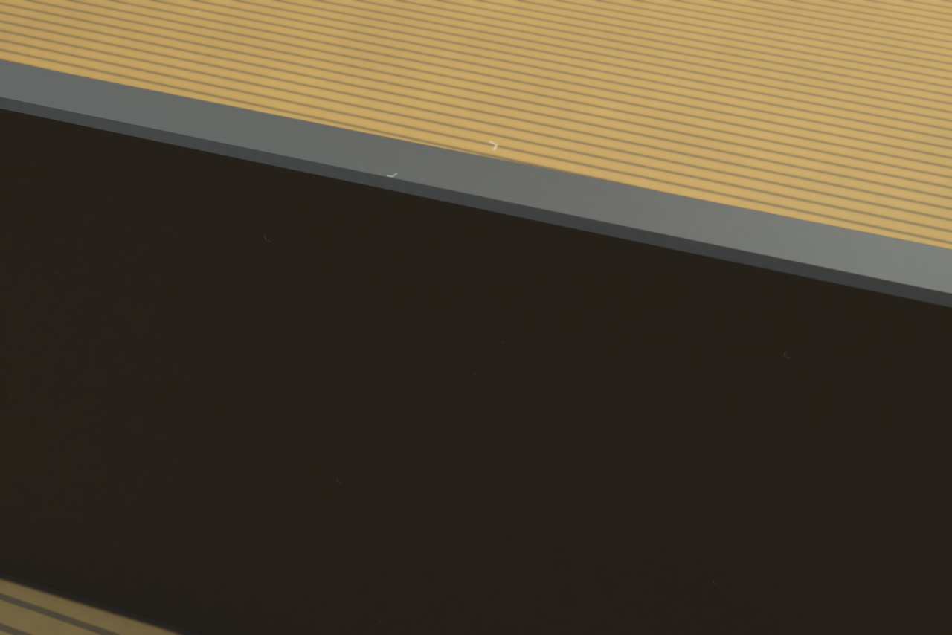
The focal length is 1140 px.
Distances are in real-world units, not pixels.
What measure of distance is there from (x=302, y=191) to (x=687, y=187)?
371 mm

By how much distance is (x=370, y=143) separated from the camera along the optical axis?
0.444ft

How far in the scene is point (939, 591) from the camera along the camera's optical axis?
168 millimetres

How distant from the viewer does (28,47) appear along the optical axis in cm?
56.4

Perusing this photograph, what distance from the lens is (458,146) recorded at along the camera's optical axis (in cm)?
50.8

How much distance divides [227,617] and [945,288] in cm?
21.9

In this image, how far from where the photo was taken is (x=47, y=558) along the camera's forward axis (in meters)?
0.30

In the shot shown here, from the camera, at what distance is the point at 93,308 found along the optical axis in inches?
7.03

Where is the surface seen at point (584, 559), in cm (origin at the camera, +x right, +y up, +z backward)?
(1.9, -4.2, -19.7)

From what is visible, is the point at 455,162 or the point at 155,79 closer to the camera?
the point at 455,162

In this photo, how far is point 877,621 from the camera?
18.1 cm

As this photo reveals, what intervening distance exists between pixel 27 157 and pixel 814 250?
10.0 centimetres

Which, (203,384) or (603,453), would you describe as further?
(203,384)

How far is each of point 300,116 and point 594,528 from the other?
0.37 m

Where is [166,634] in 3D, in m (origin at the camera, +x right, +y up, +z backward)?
(-0.086, -0.088, -0.316)

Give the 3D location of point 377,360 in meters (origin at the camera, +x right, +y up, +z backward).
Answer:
(-0.014, -0.006, -0.164)

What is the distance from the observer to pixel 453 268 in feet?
0.46

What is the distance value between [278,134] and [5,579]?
0.794ft

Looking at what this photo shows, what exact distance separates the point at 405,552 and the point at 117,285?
0.08m

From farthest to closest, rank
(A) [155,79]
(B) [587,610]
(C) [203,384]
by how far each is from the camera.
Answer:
(A) [155,79], (B) [587,610], (C) [203,384]

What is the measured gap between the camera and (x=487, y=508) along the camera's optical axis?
0.19m

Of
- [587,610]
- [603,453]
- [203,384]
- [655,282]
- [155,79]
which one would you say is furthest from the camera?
[155,79]

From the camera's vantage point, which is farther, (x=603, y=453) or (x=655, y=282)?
(x=603, y=453)
